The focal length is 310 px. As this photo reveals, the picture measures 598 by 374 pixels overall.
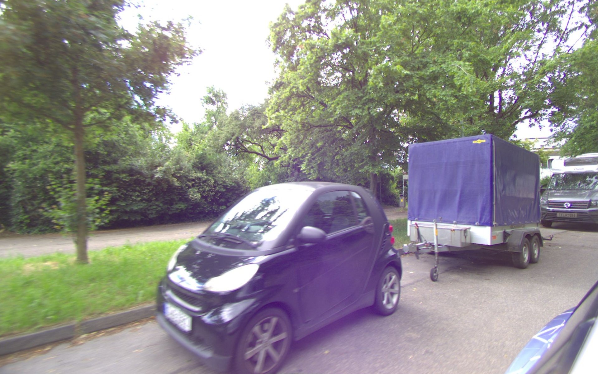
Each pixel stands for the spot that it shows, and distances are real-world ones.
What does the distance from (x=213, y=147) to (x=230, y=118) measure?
8.02 ft

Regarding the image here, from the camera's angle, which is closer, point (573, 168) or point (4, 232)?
point (4, 232)

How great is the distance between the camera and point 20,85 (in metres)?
4.03

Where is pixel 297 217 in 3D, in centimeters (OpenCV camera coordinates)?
(4, 46, 432)

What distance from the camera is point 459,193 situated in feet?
18.8

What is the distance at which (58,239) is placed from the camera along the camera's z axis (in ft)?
31.2

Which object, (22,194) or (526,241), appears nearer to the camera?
(526,241)

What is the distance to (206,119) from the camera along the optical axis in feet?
87.2

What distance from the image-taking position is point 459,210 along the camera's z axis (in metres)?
5.72

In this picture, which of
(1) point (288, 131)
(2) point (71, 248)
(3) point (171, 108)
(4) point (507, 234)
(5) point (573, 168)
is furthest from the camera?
(5) point (573, 168)

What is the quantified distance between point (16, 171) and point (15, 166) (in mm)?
862

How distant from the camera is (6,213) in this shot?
1106 centimetres

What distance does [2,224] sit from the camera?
11.0 m

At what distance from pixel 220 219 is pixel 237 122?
15.3 m

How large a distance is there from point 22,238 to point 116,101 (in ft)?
23.5

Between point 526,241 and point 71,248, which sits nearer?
point 526,241

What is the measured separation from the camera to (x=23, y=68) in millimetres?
3482

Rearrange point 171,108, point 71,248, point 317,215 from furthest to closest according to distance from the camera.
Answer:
point 71,248
point 171,108
point 317,215

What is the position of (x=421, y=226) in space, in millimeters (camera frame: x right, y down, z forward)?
(2375, 774, 5810)

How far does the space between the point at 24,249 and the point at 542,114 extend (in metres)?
26.0

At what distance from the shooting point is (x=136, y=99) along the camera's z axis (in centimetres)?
609

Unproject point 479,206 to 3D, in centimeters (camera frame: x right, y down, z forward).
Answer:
(326, 40, 546)

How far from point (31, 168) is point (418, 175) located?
39.3ft
